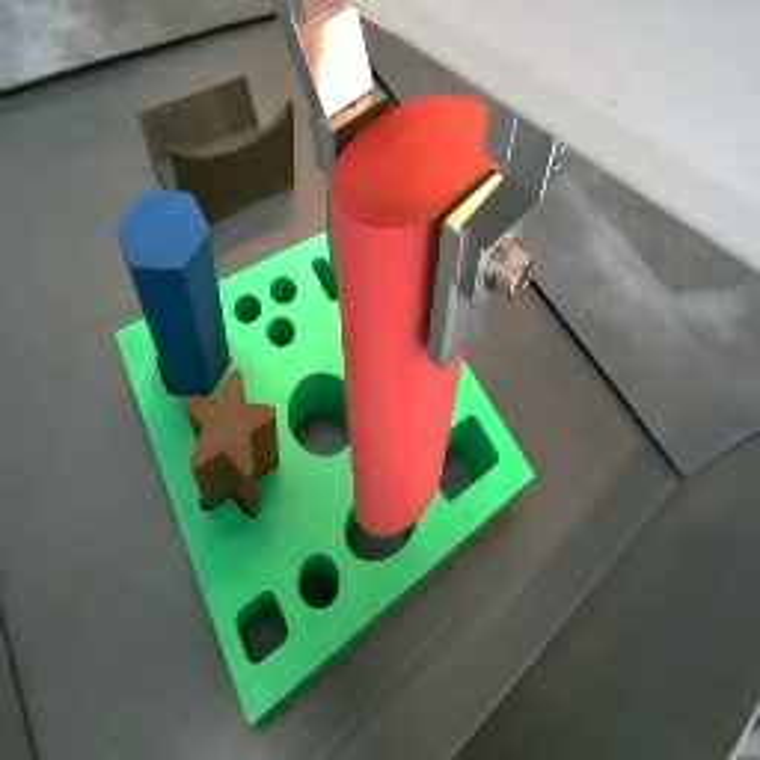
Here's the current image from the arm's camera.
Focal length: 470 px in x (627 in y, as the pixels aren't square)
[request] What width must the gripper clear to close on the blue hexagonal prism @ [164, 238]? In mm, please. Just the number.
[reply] 41
